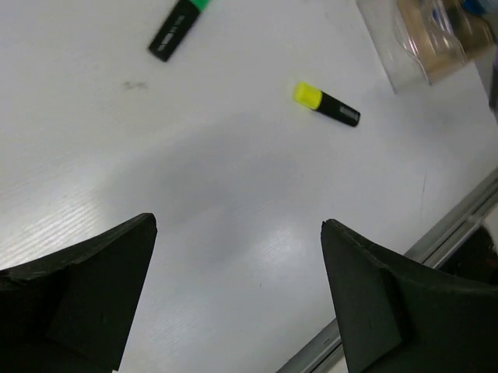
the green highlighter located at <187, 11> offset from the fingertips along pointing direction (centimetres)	28
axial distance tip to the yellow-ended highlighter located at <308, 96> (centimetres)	26
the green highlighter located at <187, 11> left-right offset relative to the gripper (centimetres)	left 6
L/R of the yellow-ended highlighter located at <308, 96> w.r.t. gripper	right
